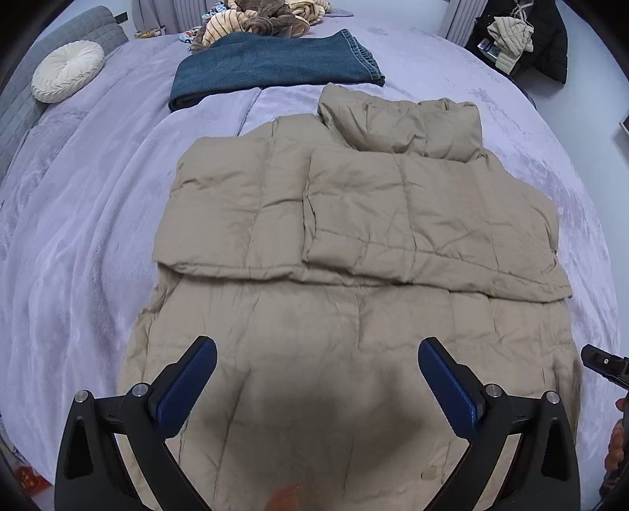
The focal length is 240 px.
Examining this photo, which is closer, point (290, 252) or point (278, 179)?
point (290, 252)

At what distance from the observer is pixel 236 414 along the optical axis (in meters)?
0.156

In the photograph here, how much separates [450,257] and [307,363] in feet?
0.506

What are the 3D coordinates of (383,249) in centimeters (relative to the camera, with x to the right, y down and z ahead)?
(5.6, -1.5, 19.7)

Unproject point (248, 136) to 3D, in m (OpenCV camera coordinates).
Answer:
(-0.082, -0.157, 0.252)

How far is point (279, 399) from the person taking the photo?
6.23 inches

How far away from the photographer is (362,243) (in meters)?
0.197

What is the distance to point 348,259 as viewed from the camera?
0.192 m

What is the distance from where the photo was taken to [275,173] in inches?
8.89

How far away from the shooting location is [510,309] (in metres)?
0.193

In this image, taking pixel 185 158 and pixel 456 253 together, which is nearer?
pixel 456 253

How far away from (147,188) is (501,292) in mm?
431

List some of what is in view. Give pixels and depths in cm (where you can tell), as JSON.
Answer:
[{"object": "large beige quilted puffer jacket", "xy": [354, 244], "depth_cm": 19.5}, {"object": "grey headboard", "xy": [23, 102]}, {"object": "round white cushion", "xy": [66, 70]}]

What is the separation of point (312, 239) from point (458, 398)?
0.157 m

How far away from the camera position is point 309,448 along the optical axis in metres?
0.143

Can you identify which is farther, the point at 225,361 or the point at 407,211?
the point at 407,211

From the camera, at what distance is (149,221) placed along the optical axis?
0.756ft

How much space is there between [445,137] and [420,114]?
46 millimetres
